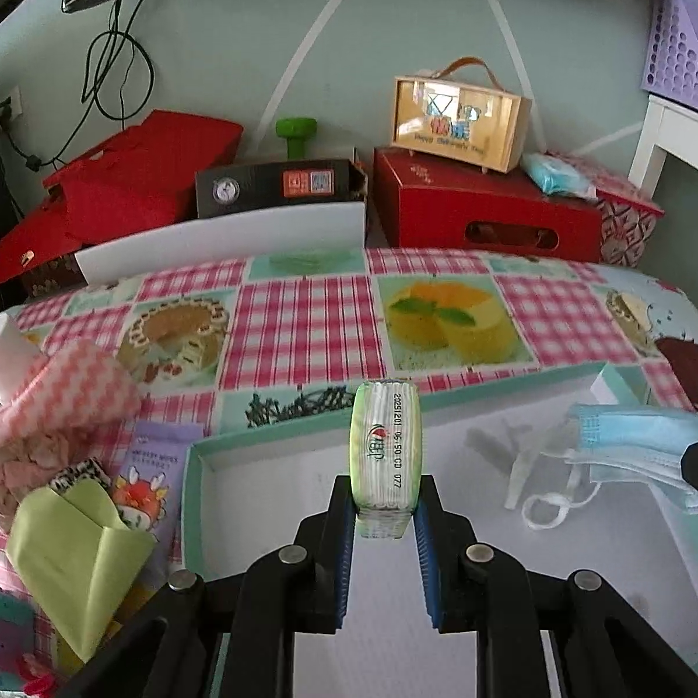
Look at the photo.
Suppose the left side of the image were blacked out. Would the part of the tray at pixel column 193, row 459 be hidden? -> Yes
If something struck the tray at pixel column 193, row 459 on its right as seen in the photo, would the tray at pixel column 193, row 459 move toward the middle or the edge of the frame? -> The edge
